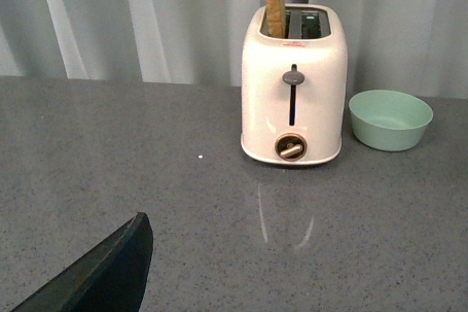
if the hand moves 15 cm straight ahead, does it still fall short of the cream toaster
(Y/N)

Y

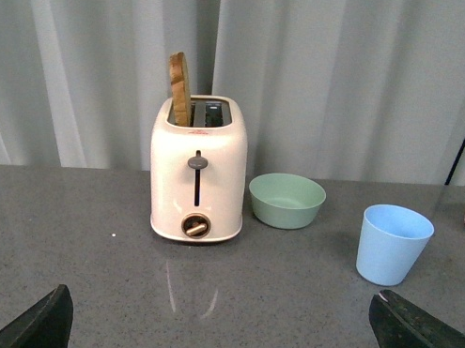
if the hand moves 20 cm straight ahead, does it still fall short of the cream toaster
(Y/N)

Y

